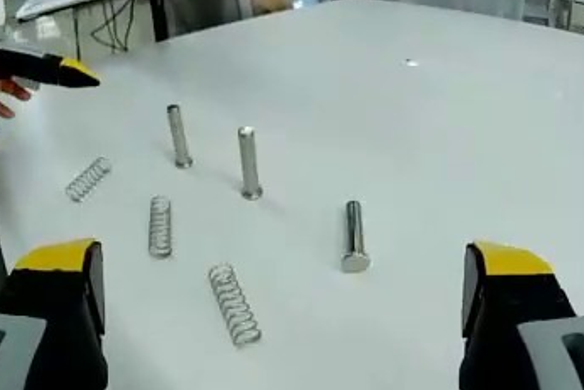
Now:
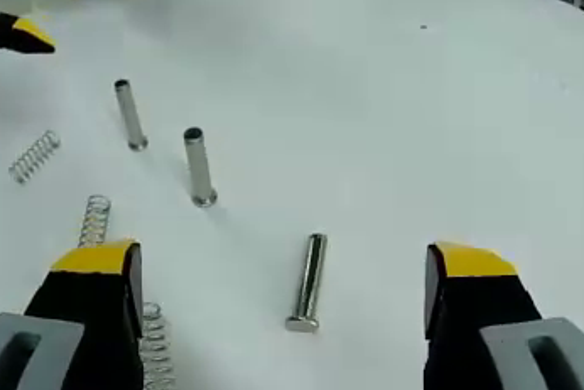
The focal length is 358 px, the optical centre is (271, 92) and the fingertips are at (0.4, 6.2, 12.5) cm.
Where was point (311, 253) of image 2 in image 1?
[350, 214]
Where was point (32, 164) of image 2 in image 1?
[86, 187]
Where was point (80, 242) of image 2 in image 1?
[150, 236]
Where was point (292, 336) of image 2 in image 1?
[347, 276]
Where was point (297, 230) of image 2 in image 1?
[336, 203]
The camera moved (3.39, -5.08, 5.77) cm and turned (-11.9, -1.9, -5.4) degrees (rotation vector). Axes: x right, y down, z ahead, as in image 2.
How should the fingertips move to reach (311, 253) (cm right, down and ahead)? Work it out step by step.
Same point in image 1: (350, 214)
Lens distortion: noticeable, but triangulation still works here
Corrected for the turn = (350, 214) rotated by (11.9, 1.9, 5.4) degrees = (350, 143)
Disparity in y = 143 - 253 = -110 px
Pixels from centre = 143 - 92 = 51 px
Depth = (focal length * move down - pixels from centre * move ahead) / disparity = (358 * (-5.08) - 51 * 5.77) / (-110) = (-1818.64 - 294.27) / (-110) = -2112.91 / (-110) = 19.2 cm
Right of the camera: about 2.3 cm
Down from the camera: about 9.3 cm
From the fingertips = (right, down, depth) - fingertips = (2.3, 9.3, 19.2) - (0.4, 6.2, 12.5) = (1.9, 3.1, 6.7) cm
Between the fingers? no
